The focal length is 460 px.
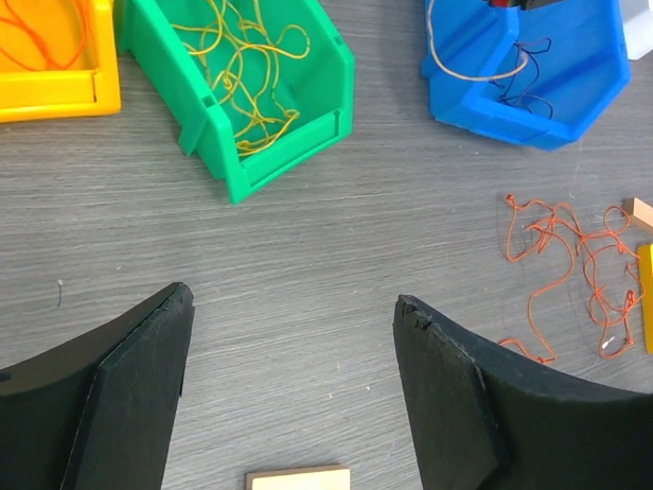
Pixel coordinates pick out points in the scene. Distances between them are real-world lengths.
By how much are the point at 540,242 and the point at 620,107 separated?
272 mm

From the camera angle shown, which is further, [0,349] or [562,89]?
[562,89]

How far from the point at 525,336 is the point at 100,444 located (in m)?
0.453

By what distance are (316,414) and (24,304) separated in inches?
8.47

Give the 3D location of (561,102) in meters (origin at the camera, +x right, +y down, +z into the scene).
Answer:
(0.238, -0.145, 0.477)

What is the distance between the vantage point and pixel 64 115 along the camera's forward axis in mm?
281

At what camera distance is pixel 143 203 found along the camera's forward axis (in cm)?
31.9

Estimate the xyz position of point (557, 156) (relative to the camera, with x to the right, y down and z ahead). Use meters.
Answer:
(0.265, -0.102, 0.542)

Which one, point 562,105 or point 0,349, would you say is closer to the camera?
point 0,349

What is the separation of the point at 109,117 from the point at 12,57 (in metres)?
0.067

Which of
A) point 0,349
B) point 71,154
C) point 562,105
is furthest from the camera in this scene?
point 562,105

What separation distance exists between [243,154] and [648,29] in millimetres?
583

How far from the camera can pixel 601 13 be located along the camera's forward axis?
0.451 m

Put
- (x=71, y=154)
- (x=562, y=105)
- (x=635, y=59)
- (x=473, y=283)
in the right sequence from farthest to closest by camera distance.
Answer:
(x=635, y=59)
(x=562, y=105)
(x=473, y=283)
(x=71, y=154)

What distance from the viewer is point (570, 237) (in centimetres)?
52.5

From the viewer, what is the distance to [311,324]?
36.0 cm

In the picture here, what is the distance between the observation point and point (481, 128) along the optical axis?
0.450m

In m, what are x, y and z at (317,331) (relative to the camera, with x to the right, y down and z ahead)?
(-0.008, 0.068, 0.362)

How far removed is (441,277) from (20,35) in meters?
0.382

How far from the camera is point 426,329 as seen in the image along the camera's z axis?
0.367ft

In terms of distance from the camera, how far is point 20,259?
27.7 centimetres

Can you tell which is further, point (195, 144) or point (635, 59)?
point (635, 59)

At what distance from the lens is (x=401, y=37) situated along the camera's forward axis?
467 mm
